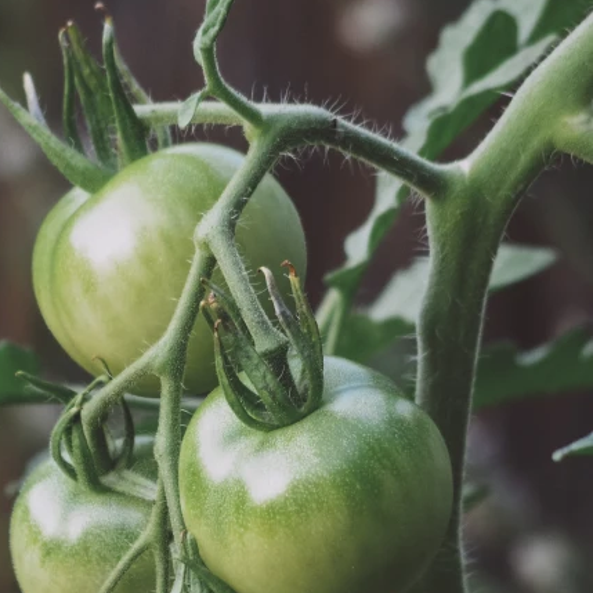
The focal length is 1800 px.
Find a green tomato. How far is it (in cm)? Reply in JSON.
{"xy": [318, 499], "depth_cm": 38.2}
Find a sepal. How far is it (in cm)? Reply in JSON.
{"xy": [264, 373], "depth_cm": 38.9}
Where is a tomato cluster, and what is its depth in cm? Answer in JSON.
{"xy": [238, 509], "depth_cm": 38.9}
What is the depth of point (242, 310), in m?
0.40
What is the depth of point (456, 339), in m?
0.47
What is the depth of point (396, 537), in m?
0.39
